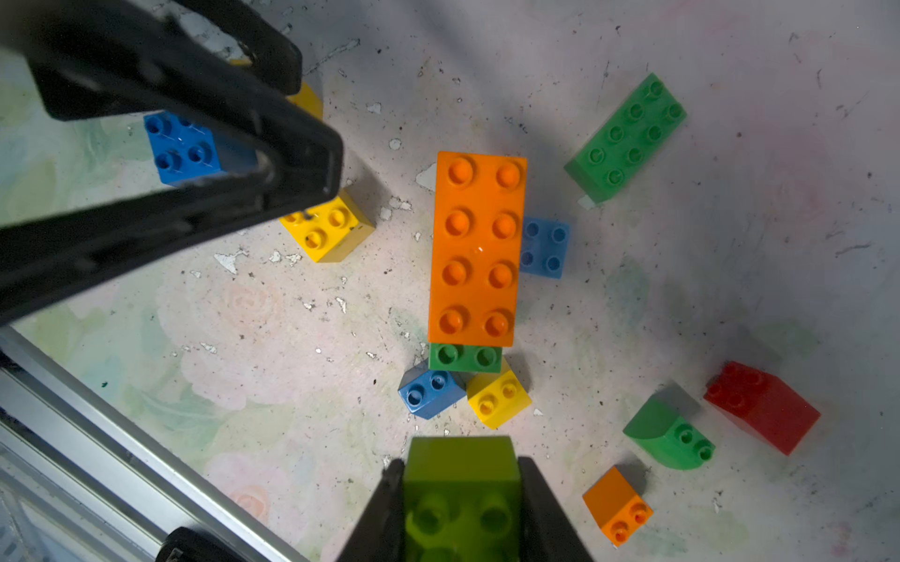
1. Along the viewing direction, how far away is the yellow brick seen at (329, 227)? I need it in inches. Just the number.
6.5
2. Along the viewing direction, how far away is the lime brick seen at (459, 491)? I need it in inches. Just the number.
3.1
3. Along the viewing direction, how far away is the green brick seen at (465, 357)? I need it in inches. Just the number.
5.2
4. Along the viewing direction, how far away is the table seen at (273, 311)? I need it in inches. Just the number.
8.3
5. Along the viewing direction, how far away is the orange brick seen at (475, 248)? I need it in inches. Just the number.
4.4
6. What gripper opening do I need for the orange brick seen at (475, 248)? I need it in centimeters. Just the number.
3.1
